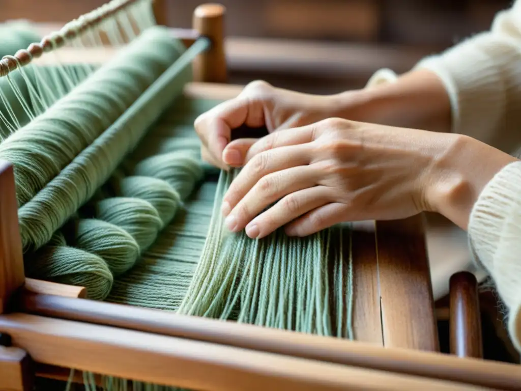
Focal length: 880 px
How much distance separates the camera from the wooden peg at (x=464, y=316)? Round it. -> 27 in
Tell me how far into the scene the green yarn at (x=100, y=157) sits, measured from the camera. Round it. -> 30 in
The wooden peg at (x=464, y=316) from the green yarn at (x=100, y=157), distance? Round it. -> 13 in
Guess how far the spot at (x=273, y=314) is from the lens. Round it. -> 26 in
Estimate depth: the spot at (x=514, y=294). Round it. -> 26 in
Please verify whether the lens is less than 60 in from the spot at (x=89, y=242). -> yep
